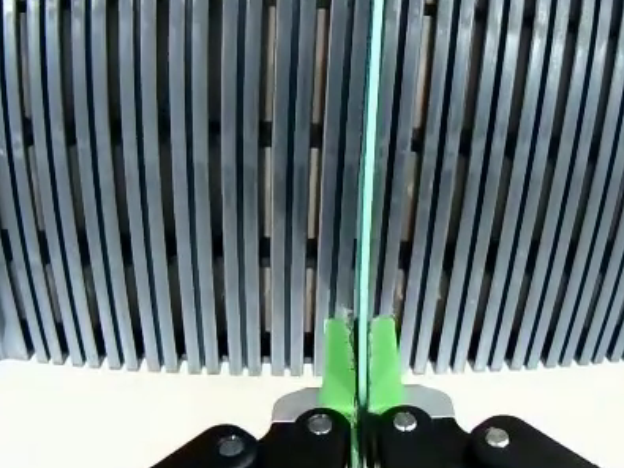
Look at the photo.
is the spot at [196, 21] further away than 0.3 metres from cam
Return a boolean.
False

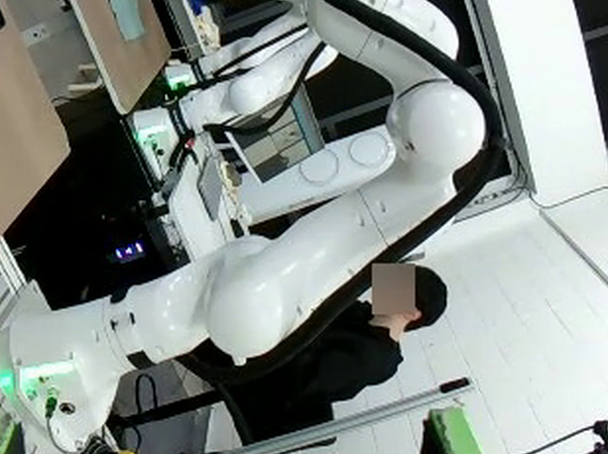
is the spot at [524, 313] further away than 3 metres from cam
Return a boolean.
True

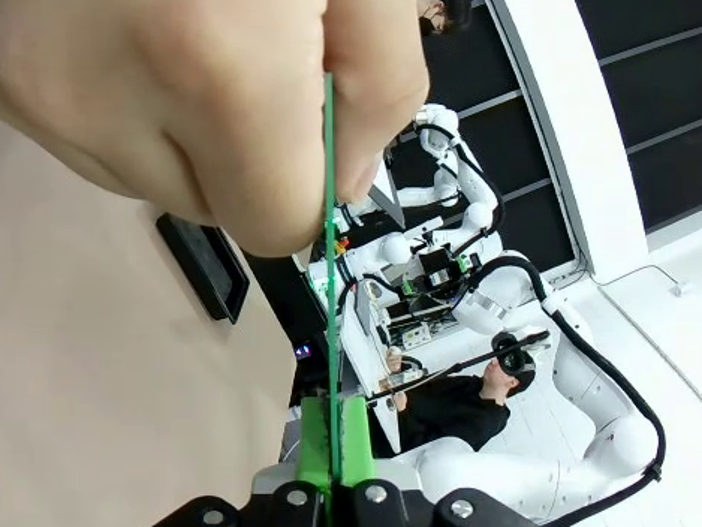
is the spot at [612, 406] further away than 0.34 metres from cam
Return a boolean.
True

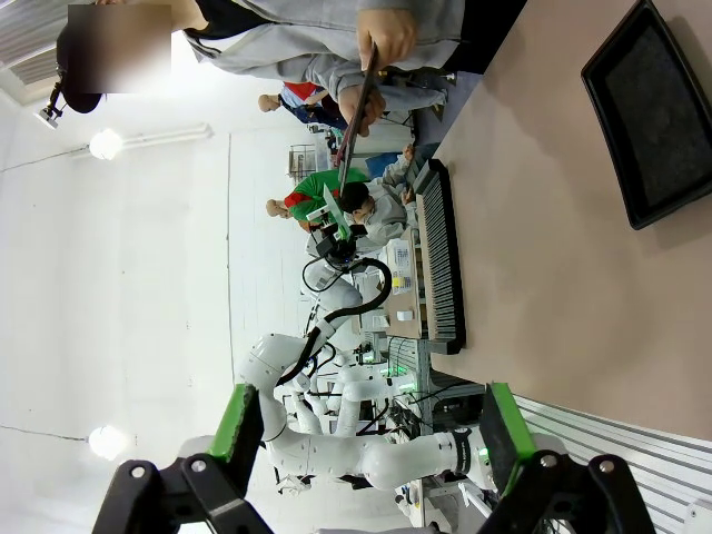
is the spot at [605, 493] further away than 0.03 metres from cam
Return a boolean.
True

